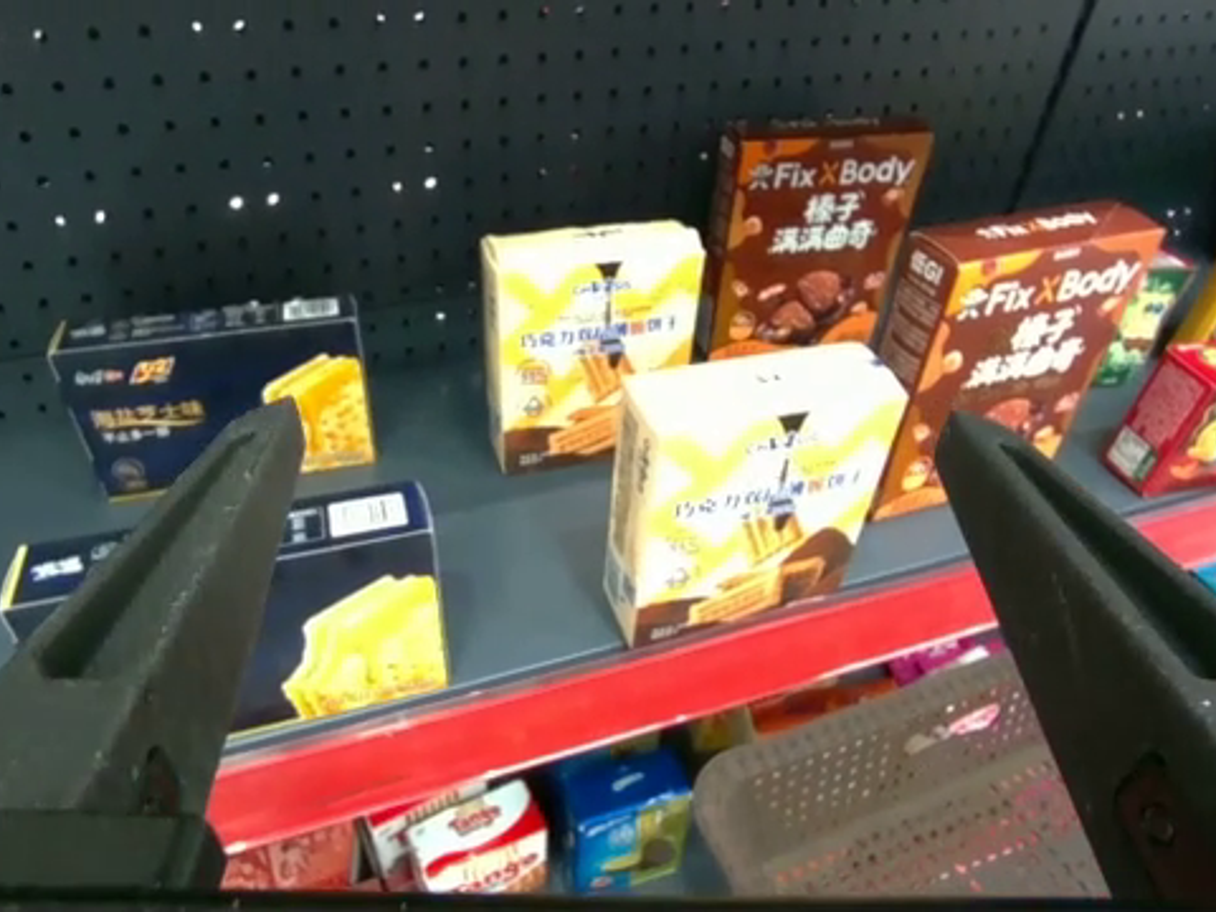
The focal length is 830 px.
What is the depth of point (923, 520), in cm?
54.1
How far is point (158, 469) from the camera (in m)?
0.51
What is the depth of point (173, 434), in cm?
49.7
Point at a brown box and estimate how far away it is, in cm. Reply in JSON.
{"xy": [1017, 282], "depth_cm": 42.5}
